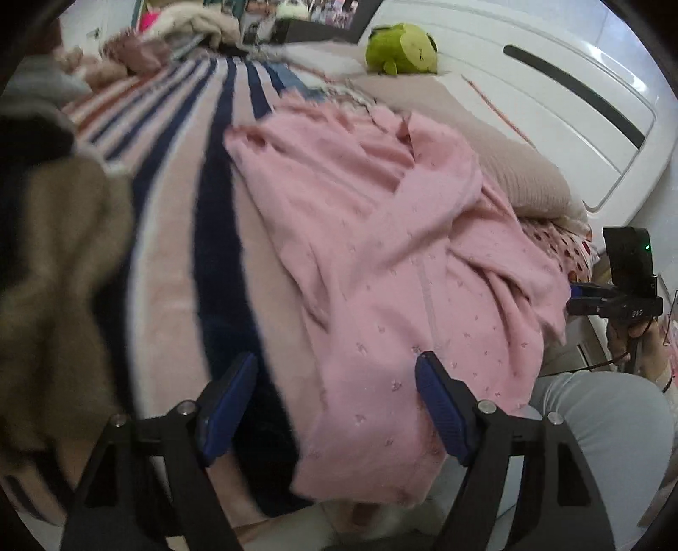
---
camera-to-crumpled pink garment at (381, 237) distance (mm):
173
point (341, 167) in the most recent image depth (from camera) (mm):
240
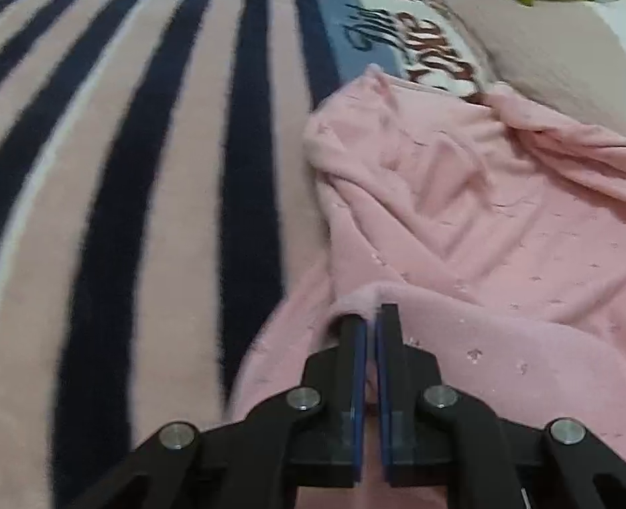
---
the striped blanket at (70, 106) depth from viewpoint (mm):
216
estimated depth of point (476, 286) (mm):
203
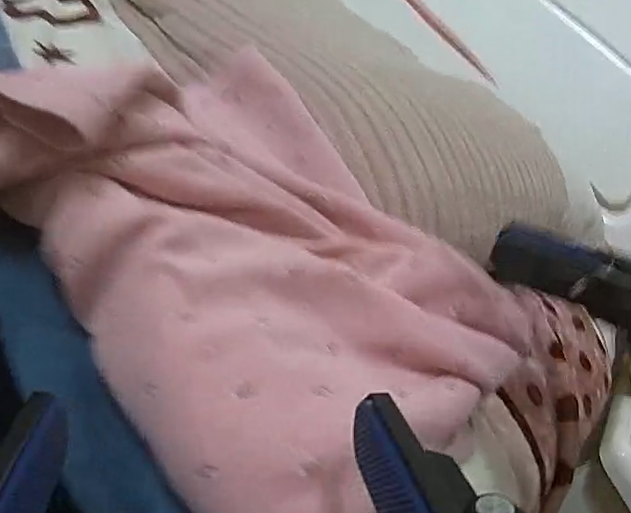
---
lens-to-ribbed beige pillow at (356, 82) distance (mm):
353
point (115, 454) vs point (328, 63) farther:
point (328, 63)
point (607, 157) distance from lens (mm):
610
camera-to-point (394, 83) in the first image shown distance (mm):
525
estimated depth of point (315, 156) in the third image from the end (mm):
237
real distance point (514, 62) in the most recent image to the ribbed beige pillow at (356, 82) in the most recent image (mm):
418
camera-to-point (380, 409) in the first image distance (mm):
111
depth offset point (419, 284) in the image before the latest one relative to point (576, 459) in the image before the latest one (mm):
117
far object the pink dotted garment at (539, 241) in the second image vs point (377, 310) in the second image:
pink dotted garment at (539, 241) in the second image
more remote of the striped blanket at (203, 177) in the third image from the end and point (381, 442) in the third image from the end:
striped blanket at (203, 177) in the third image from the end
